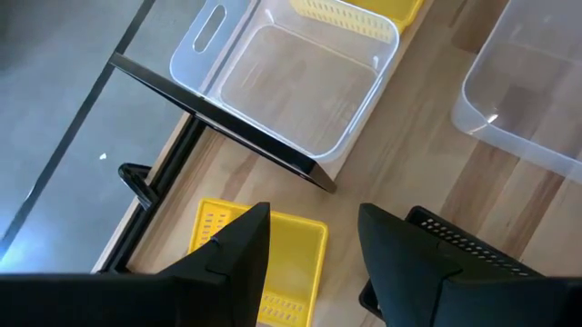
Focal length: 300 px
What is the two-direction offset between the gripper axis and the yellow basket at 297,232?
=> That's 0.2in left and 5.9in down.
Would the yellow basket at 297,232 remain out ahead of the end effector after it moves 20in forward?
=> no
